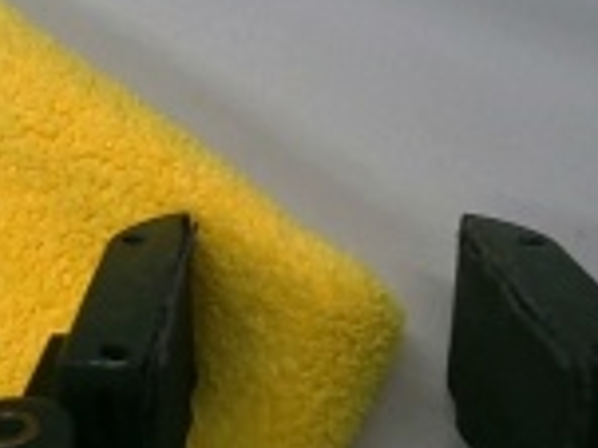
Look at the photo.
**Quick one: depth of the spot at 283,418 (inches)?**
~3.6 inches

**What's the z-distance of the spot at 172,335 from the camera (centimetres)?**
~7.7 centimetres

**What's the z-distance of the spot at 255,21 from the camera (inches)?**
~5.8 inches

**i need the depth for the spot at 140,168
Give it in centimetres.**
~9.9 centimetres

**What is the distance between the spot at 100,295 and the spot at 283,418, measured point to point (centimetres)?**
~2.4 centimetres

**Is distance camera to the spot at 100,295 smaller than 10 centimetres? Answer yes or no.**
Yes

